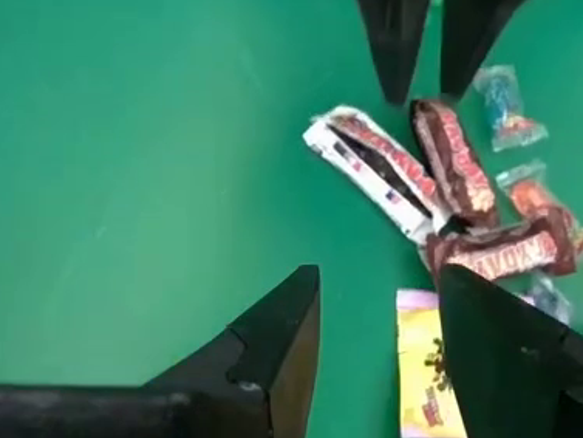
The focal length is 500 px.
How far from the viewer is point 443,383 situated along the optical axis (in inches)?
10.23

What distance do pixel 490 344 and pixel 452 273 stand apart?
0.025m

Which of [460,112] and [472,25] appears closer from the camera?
[472,25]

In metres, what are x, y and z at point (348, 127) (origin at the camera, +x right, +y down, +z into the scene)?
(0.035, -0.055, 0.300)

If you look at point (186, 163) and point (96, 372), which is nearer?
point (96, 372)

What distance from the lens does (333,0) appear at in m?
0.362

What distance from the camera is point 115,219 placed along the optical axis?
0.921 ft

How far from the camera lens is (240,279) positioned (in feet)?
0.919

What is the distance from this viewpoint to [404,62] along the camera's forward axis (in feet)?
0.760

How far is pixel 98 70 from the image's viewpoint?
1.020 feet

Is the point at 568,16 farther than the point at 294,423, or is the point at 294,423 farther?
the point at 568,16

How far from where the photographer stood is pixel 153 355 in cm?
26.0

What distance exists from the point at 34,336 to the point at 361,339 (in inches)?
6.60

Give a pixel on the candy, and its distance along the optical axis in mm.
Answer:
(435, 184), 305 mm

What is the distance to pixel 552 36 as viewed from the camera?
1.274 feet

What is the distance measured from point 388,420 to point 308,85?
21.1 cm

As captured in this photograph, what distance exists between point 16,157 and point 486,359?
0.282m

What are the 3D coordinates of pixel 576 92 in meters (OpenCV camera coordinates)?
(0.220, -0.098, 0.372)
